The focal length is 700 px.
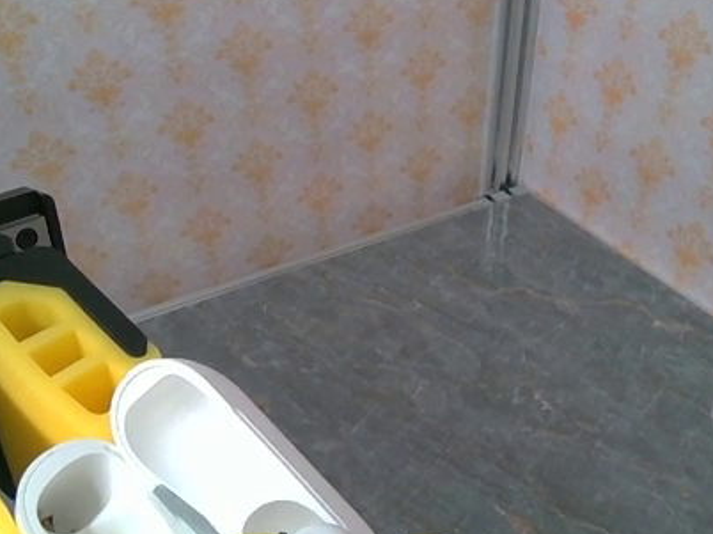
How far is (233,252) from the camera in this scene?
0.826 meters

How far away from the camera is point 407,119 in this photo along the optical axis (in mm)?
851

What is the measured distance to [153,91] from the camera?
688 mm

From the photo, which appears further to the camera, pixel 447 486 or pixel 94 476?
pixel 447 486

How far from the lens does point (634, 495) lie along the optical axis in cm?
51.3

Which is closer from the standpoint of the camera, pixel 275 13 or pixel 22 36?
pixel 22 36

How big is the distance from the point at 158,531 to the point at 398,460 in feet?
1.498

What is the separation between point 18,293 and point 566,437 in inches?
19.78

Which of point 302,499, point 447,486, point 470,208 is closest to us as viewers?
point 302,499

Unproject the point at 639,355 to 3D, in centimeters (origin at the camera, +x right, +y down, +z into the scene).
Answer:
(26.1, 8.2, 63.7)

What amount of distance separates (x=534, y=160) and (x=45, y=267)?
32.21 inches

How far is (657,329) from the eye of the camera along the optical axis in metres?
0.666

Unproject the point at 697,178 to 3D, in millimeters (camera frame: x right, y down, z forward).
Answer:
(334, -86, 687)

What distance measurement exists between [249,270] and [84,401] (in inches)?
28.50

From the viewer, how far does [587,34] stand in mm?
769

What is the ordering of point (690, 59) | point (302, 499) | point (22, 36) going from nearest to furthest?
point (302, 499)
point (22, 36)
point (690, 59)

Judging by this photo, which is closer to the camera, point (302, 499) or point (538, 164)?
point (302, 499)

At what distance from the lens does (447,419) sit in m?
0.583

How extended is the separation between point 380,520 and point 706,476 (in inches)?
10.03

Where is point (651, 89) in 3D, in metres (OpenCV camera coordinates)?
(0.297, -0.178, 0.711)

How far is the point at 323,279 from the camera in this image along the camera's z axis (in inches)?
29.65

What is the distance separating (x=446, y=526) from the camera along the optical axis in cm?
49.8

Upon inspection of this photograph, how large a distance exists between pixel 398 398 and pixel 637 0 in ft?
1.495
